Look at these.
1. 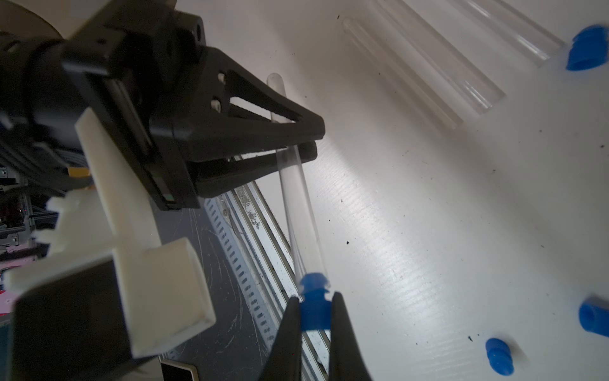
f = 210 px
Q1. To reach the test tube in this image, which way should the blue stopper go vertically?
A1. up

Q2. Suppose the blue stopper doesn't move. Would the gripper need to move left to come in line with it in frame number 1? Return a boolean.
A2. False

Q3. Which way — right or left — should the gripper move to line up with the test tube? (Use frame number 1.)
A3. right

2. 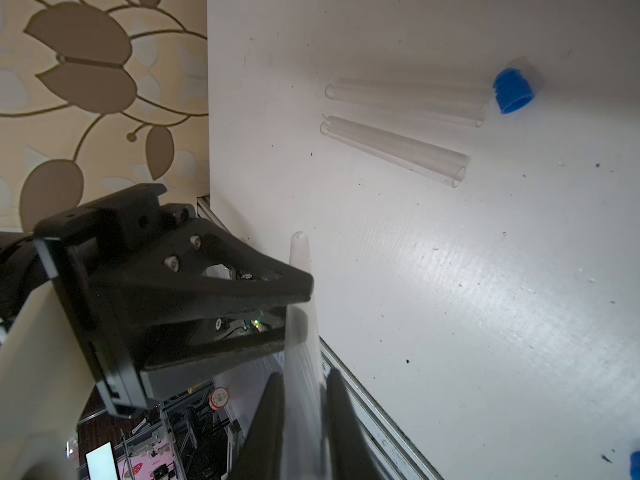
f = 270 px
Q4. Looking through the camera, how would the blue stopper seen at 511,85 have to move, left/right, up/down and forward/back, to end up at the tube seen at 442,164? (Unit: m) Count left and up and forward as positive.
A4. [0.015, -0.031, 0.046]

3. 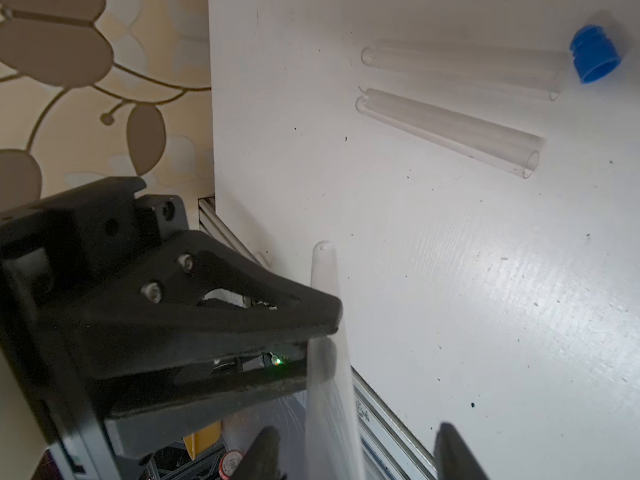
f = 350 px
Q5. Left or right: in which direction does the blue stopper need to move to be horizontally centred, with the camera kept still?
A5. left

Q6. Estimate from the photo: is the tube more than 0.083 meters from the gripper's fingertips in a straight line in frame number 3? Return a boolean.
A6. True

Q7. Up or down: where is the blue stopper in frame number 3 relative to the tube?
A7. up

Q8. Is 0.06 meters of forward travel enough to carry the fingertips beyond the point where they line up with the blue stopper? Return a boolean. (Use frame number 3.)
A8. False

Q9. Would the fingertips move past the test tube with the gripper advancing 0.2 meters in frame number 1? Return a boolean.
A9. True

